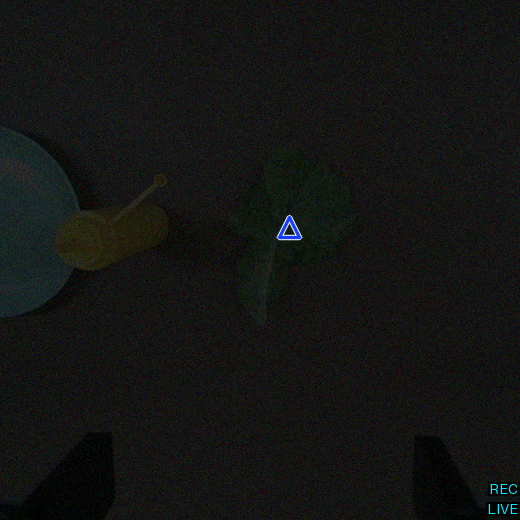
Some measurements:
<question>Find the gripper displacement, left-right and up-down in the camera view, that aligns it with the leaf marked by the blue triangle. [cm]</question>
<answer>right 0.1; up 5.4</answer>
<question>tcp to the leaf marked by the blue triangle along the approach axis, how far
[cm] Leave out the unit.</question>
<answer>35.5</answer>
